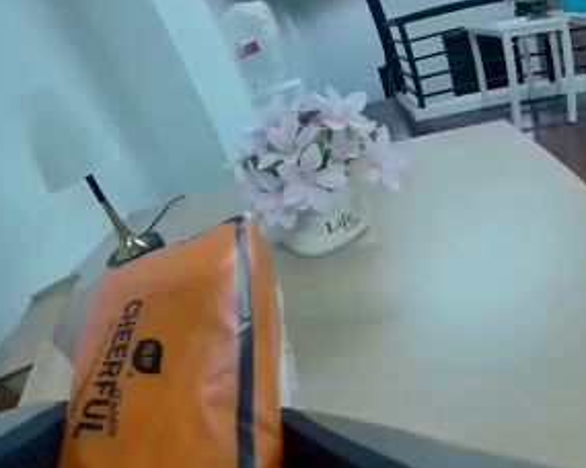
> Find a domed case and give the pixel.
not in this picture
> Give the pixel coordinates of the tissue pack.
<163, 430>
